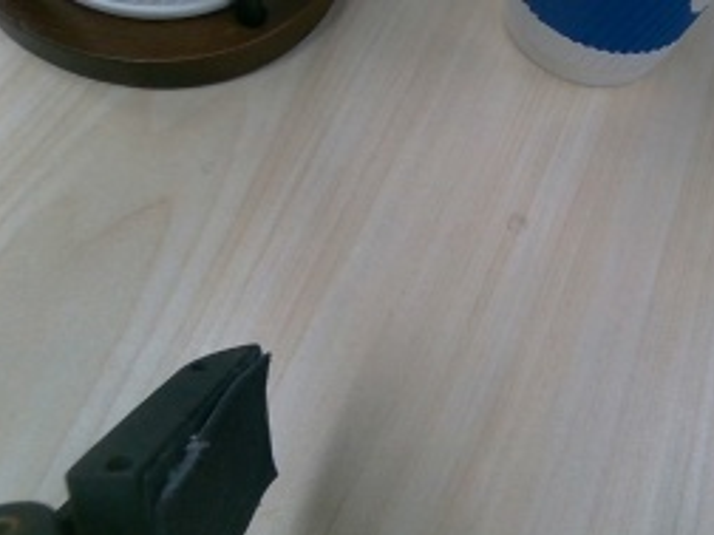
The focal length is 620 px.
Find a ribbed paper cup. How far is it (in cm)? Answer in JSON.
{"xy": [596, 41], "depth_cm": 17.5}
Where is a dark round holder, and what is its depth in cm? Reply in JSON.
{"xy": [185, 52], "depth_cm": 16.1}
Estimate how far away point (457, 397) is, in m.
0.155
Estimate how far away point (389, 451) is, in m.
0.148
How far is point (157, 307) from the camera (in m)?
0.150
